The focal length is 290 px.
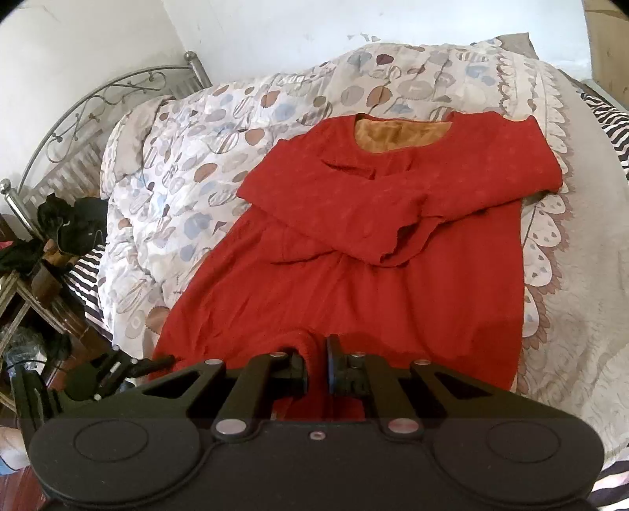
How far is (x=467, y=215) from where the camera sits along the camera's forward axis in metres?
0.248

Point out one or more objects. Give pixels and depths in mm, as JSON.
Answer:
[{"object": "patterned quilt", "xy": [205, 157], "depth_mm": 642}]

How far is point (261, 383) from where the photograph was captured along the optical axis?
0.077 metres

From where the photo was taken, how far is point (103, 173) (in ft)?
2.972

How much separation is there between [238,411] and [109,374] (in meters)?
0.286

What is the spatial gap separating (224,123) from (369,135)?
19.17 inches

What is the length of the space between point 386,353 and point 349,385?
107 mm

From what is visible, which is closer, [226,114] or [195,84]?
[226,114]

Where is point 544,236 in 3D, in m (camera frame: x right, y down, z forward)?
(0.208, -0.032, 0.210)

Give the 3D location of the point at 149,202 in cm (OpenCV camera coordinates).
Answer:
(-49.3, -20.0, 74.6)

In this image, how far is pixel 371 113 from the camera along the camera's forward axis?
48.4 centimetres

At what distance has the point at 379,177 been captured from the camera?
0.350 metres

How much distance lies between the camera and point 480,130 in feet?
1.103

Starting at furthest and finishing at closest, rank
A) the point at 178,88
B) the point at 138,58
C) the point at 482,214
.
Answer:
the point at 178,88, the point at 138,58, the point at 482,214

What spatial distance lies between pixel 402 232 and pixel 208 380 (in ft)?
0.690

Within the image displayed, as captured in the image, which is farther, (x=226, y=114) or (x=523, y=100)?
(x=226, y=114)

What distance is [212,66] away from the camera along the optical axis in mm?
1539

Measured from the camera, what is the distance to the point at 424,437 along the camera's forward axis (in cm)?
5.0
